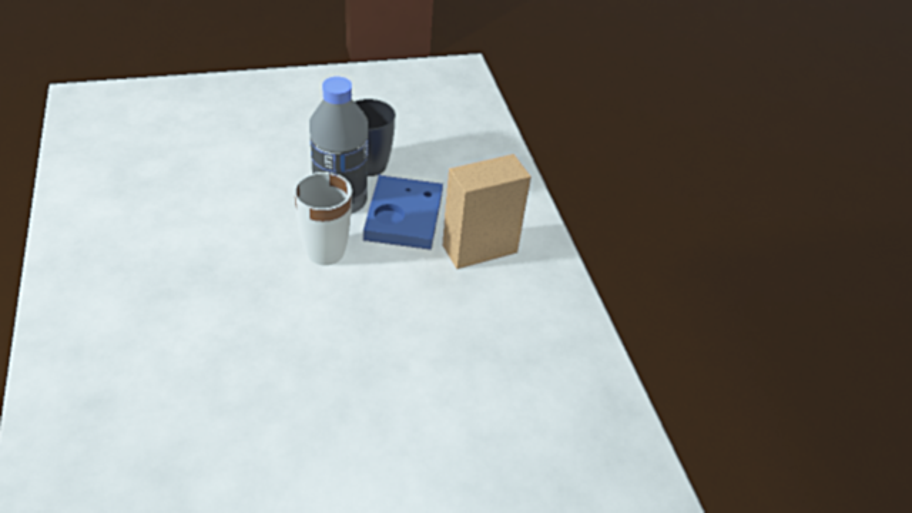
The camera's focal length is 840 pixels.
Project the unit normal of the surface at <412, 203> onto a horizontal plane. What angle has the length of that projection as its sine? 0°
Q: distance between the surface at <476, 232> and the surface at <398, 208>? 11.4 cm
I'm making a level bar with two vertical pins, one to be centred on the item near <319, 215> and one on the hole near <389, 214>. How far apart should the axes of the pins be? 8.0 cm
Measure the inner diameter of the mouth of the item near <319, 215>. 5.3 cm
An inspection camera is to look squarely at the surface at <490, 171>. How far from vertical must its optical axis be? 0°
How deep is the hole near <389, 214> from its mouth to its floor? 1.0 cm
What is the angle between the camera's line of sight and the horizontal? 45°
